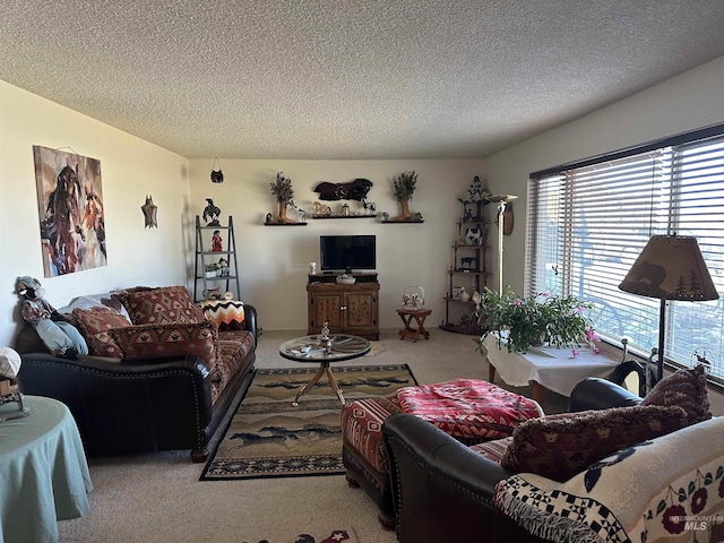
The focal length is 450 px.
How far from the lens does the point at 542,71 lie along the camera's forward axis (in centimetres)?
269

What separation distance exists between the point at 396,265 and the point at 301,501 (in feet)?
14.0

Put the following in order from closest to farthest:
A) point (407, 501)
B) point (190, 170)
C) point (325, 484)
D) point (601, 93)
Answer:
point (407, 501) < point (325, 484) < point (601, 93) < point (190, 170)

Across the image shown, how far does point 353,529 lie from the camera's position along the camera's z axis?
2188 millimetres

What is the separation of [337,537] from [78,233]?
9.50 ft

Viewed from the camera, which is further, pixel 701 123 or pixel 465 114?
pixel 465 114

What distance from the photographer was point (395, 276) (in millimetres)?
6402

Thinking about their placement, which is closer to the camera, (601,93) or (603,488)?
(603,488)

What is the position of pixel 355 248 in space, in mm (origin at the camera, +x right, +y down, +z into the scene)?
(-83, -310, 6066)

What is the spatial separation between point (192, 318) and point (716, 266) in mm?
3890

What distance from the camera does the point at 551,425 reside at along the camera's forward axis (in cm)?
136

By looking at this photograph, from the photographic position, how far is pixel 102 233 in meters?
3.84

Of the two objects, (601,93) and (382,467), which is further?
(601,93)

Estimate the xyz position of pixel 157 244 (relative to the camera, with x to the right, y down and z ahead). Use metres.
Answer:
(-2.26, -0.29, 5.02)

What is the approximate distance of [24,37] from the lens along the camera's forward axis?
6.97ft

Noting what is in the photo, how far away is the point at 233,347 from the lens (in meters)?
3.75

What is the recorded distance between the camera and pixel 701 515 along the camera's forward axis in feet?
3.92

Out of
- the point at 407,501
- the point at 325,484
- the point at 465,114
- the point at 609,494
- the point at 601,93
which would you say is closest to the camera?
the point at 609,494

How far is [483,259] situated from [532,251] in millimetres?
1367

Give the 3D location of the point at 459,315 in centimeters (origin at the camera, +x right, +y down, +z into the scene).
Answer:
(140, 62, 648)

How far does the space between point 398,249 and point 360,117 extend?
282cm

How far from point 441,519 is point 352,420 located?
3.16 feet

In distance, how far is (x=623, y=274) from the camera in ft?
11.2
